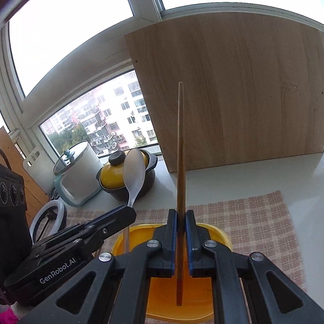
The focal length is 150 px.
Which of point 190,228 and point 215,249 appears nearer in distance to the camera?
point 215,249

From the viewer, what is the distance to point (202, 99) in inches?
12.98

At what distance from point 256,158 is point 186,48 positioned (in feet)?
1.142

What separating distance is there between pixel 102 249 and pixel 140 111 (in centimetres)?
43.7

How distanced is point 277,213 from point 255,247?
9.3 cm

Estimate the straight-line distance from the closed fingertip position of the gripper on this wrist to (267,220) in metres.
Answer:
0.248

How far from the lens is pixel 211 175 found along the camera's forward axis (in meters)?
0.404

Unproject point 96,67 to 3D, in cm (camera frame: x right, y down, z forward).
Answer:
(-19.1, -26.8, 34.5)

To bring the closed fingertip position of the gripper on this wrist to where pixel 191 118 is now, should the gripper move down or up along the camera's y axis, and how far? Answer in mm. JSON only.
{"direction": "up", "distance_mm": 153}

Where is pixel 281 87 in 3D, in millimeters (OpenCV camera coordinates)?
(284, -192, 257)

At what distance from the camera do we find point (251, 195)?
0.309 m

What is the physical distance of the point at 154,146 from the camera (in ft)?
1.893

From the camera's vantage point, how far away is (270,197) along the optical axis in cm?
28.2

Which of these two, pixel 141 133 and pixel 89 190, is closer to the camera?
pixel 89 190

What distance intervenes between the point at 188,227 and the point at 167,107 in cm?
31.6

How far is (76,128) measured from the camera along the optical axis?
578 millimetres

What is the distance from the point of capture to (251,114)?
0.318 metres

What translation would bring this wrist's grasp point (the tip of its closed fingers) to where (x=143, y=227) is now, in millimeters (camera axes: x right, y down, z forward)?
(-40, 39, 63)

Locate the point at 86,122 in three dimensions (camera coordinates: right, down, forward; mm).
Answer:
(-307, -164, 555)

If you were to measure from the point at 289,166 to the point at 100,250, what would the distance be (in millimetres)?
562

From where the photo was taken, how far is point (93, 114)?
0.531 meters

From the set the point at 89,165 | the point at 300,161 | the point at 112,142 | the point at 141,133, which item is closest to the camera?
the point at 300,161

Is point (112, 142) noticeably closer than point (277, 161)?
No

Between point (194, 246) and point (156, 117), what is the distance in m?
0.345

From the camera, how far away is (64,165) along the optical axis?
0.432 metres

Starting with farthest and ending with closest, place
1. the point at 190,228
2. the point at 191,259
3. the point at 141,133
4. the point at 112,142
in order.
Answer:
the point at 112,142 → the point at 141,133 → the point at 190,228 → the point at 191,259

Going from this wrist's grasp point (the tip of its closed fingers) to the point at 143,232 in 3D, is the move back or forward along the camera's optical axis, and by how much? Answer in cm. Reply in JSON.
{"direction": "forward", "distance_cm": 6.6}
